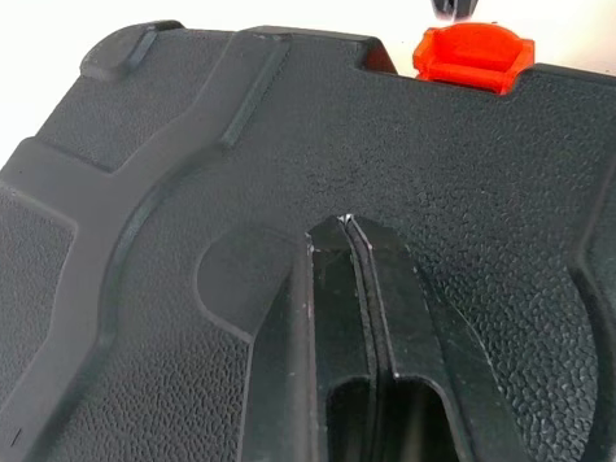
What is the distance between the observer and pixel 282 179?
0.416ft

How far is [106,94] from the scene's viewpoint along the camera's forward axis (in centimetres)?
17.4

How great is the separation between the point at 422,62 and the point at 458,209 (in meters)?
0.039

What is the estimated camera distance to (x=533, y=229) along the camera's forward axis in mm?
102

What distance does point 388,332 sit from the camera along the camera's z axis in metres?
0.064

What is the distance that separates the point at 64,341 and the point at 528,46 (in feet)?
0.445

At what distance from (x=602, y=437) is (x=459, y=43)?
8.9 centimetres

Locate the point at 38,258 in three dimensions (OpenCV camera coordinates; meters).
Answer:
(-0.080, 0.008, 0.150)

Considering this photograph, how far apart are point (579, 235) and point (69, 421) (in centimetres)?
11.9

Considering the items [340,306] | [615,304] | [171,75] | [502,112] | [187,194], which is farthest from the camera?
[171,75]

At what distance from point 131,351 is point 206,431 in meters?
0.028

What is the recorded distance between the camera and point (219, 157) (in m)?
0.137

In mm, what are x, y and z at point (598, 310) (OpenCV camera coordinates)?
(52, 14, 93)

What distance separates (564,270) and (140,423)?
3.65 inches

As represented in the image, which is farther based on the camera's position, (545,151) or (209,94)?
(209,94)

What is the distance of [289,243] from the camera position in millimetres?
118

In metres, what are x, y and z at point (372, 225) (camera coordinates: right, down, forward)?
(0.012, -0.001, 0.095)

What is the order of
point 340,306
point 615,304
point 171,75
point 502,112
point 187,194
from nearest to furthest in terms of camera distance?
point 340,306
point 615,304
point 502,112
point 187,194
point 171,75

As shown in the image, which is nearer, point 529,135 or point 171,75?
point 529,135

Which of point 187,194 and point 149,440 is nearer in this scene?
point 149,440

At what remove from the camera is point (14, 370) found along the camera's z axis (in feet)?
0.467

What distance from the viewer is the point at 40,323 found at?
0.466 feet

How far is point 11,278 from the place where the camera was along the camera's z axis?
0.508 ft
